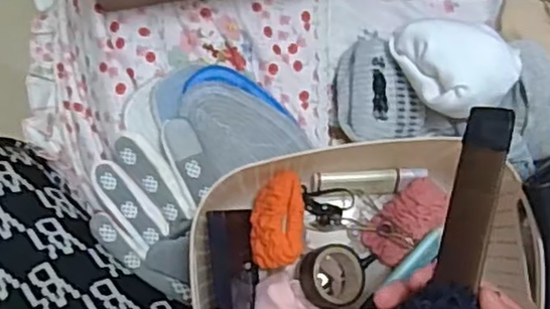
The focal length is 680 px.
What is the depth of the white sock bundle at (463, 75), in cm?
47.2
